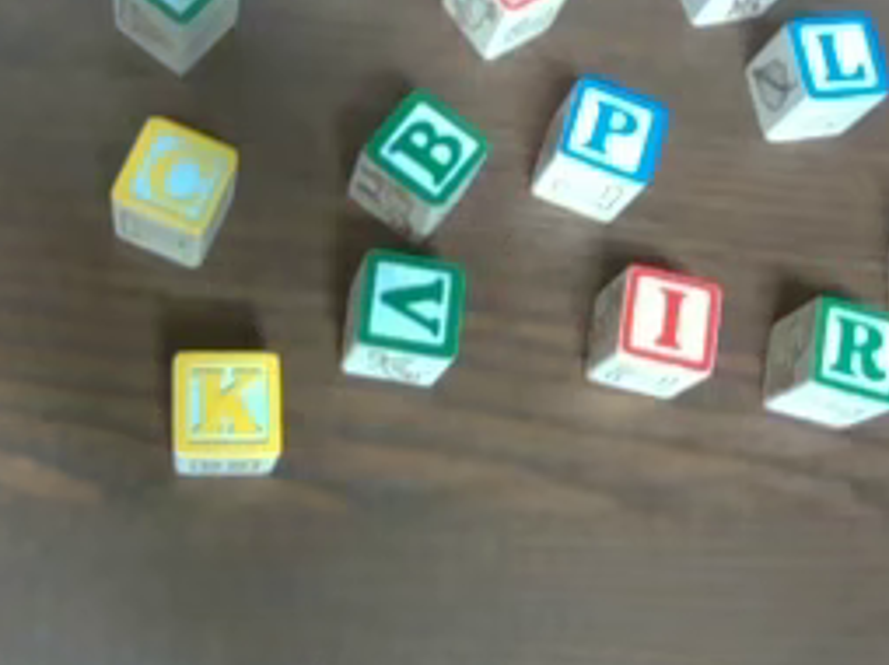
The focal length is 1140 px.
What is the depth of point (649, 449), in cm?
36.3
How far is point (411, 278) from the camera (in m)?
0.336
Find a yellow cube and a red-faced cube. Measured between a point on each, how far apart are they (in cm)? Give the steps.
Yellow cube: at (176, 176), depth ≈ 33.6 cm
Red-faced cube: at (652, 334), depth ≈ 34.1 cm
Offset in the image plane ≈ 14.9 cm
Depth offset = 34.1 - 33.6 = 0.5 cm
Straight-line distance = √(offset in the image plane² + depth offset²) = √(14.9² + 0.5²) = 14.9 cm
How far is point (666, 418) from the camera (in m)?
0.367
